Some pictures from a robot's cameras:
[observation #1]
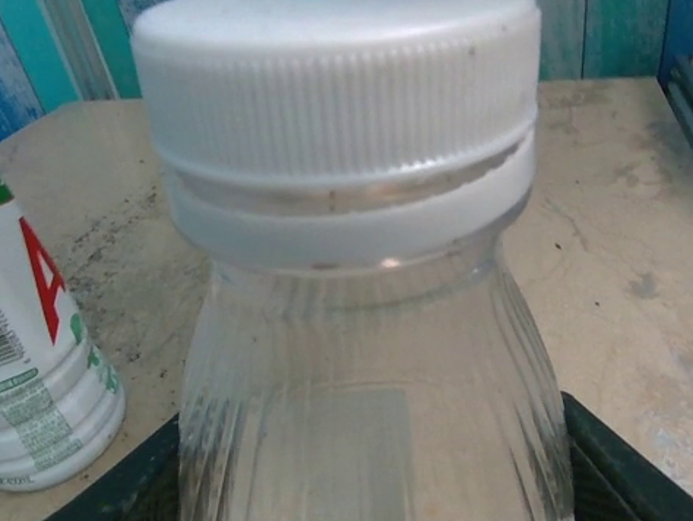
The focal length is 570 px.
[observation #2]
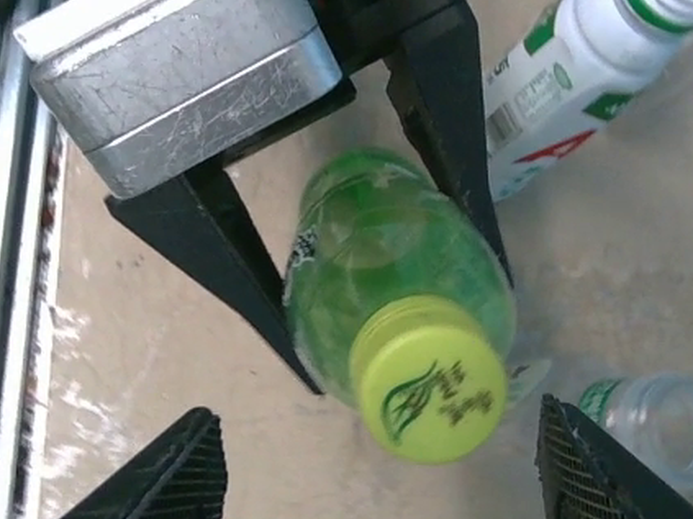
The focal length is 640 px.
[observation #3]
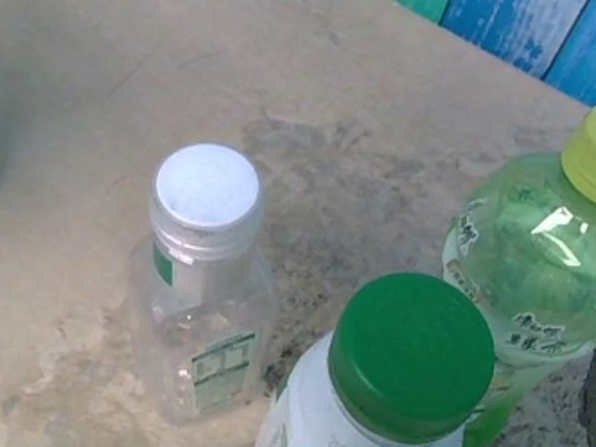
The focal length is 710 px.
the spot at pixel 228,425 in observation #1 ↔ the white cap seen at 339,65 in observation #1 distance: 4.1 cm
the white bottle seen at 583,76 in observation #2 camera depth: 25.9 cm
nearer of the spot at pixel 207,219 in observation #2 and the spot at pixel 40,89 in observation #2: The spot at pixel 40,89 in observation #2
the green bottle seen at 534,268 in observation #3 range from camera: 23.0 cm
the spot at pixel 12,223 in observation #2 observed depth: 34.5 cm
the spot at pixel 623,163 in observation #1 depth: 41.5 cm
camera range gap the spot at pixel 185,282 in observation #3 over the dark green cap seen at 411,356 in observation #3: 9.0 cm
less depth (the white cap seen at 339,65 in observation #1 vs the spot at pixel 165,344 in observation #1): The white cap seen at 339,65 in observation #1
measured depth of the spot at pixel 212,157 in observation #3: 25.3 cm
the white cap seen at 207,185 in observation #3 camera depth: 24.5 cm
